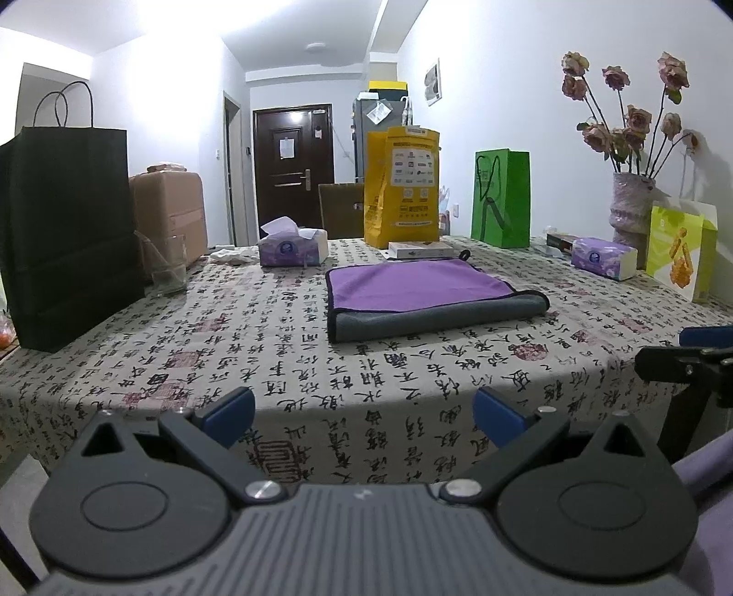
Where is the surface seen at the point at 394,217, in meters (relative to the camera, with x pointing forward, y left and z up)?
(0.822, -0.071, 0.216)

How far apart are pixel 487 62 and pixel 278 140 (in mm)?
3873

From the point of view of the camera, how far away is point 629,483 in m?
0.048

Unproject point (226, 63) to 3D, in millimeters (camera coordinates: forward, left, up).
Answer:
(2973, 1603, 2795)

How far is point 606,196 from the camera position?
86.1 cm

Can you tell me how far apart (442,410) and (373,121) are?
3391 mm

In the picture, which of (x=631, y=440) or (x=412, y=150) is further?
(x=412, y=150)

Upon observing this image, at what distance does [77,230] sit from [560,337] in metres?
0.686

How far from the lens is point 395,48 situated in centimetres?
312.7

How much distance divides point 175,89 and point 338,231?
2.289 m

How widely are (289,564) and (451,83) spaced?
8.341ft

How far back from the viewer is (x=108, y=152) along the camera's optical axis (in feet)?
1.359

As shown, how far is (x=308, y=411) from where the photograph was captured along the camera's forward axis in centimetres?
26.7

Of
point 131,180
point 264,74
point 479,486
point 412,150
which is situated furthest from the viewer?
point 264,74

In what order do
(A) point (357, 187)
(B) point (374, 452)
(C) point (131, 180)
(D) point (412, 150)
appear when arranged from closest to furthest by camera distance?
1. (B) point (374, 452)
2. (C) point (131, 180)
3. (D) point (412, 150)
4. (A) point (357, 187)

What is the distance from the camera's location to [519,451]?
0.070 meters

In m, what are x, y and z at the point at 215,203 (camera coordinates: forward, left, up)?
(3.153, 1.527, 1.048)

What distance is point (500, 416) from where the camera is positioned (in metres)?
0.112

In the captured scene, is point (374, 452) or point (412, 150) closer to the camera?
point (374, 452)

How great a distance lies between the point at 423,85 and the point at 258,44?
2179mm

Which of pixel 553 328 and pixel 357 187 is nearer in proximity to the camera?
pixel 553 328

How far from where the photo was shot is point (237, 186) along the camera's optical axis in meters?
4.036

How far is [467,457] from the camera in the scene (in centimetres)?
29.7
